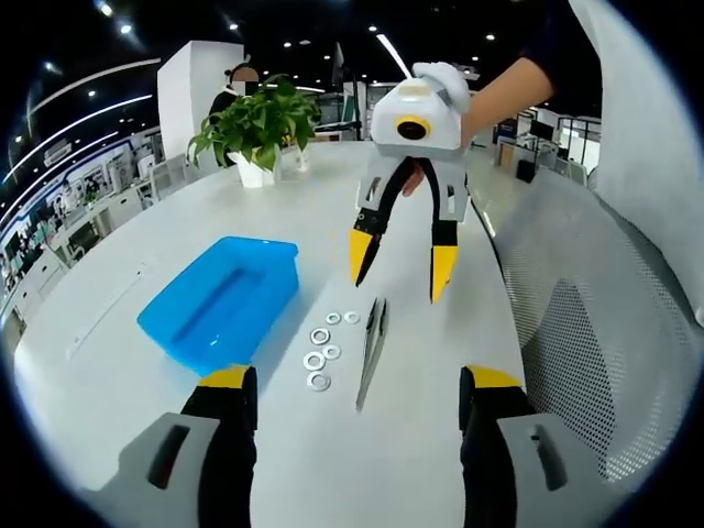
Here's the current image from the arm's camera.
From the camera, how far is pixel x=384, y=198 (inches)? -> Roughly 8.0 inches.
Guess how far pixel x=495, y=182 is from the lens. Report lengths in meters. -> 3.556 meters from the camera.
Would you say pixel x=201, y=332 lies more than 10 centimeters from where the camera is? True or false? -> True
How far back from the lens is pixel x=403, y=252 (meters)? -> Maybe 0.324 meters.
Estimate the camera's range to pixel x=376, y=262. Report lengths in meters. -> Somewhere near 0.306 meters.
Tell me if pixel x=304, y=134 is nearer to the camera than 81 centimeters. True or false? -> True
